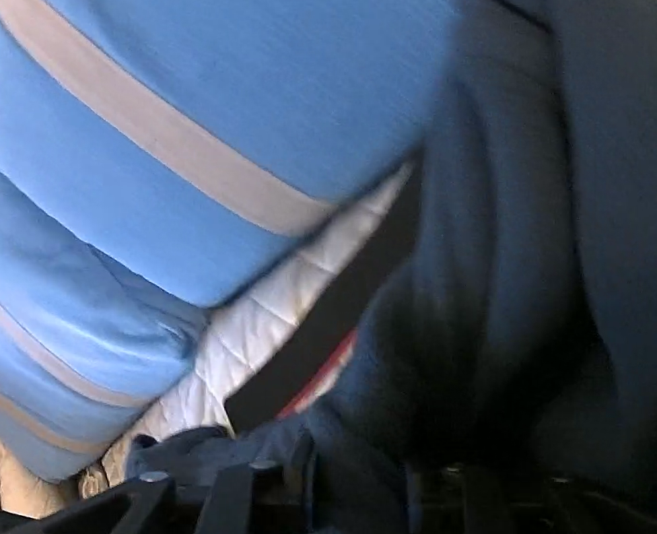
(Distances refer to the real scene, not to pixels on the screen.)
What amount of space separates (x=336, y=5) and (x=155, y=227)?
22.6 centimetres

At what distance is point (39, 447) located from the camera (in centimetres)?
69.1

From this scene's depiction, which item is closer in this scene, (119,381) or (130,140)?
(130,140)

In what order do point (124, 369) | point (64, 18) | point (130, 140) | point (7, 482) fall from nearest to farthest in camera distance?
point (64, 18) < point (130, 140) < point (124, 369) < point (7, 482)

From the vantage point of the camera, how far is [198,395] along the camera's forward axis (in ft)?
1.562

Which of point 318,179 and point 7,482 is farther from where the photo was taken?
point 7,482

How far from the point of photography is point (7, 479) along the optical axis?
714mm

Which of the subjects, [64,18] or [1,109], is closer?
[64,18]

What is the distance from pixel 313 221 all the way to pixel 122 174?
0.469 feet

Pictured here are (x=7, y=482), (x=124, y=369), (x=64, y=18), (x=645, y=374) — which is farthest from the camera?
(x=7, y=482)

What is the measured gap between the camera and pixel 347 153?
0.919 ft

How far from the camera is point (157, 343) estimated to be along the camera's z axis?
469 mm

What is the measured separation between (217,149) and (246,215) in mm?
54

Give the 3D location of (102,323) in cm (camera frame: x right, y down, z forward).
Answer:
(-23.0, 5.3, 46.7)

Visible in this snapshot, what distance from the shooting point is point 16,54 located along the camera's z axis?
0.287 meters

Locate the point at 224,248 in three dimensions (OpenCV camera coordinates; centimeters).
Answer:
(-7.7, -1.4, 36.6)

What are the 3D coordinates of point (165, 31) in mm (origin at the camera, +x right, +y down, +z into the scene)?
(-91, -132, 246)

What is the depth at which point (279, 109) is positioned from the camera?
265 millimetres

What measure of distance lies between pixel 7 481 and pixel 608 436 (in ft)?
3.179

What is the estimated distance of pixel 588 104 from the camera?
0.079m

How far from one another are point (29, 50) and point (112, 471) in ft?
2.154

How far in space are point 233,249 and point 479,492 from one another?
1.017 ft

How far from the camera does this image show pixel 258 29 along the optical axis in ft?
0.766
